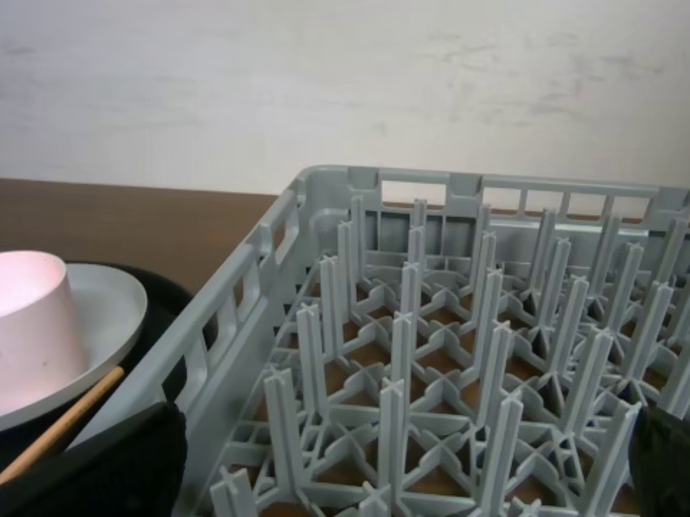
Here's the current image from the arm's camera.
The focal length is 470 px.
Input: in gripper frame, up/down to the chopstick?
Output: Down by 13.8 cm
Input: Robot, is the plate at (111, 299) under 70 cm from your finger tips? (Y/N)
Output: Y
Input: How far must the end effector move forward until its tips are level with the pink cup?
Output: Approx. 15.2 cm
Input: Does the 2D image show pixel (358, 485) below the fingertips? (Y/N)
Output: Y
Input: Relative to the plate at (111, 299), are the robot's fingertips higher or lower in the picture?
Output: Lower
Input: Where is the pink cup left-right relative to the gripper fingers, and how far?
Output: Left by 23.3 cm
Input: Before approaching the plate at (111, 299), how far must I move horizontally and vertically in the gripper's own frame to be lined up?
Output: Left by 25.2 cm; down by 12.5 cm
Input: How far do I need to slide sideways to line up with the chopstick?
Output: Left by 20.9 cm
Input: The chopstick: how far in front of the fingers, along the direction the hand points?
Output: Approx. 13.4 cm
